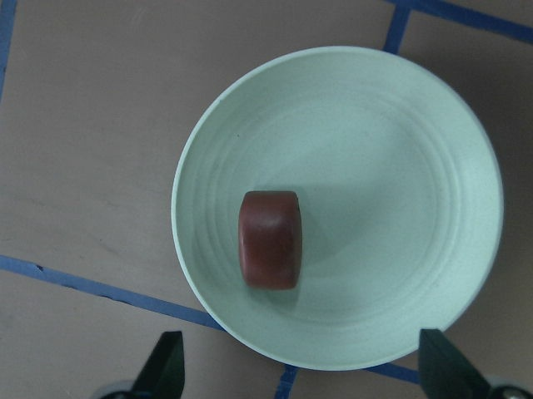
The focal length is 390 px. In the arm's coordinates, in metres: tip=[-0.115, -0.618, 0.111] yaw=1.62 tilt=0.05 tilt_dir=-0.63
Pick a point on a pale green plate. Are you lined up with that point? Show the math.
Pale green plate: pixel (386, 158)
Where the gripper would land: (293, 280)
Error right in the picture ≈ 0.061 m
Error up in the picture ≈ 0.071 m
Picture right, in the arm's axes = (cos(yaw), sin(yaw)) = (cos(1.62), sin(1.62)) = (-0.049, 0.999)
Picture up, in the arm's axes = (-sin(yaw), cos(yaw)) = (-0.999, -0.049)
Move = error right × picture right + error up × picture up = 0.061 × (-0.049, 0.999) + 0.071 × (-0.999, -0.049) = (-0.074, 0.057) m
Target = tip + move = (-0.115, -0.618) + (-0.074, 0.057) = (-0.189, -0.561) m
Distance to move = √((-0.074)² + 0.057²) = 0.093 m
Lined up (within 0.02 m)? 0.093 ≥ 0.02, so no
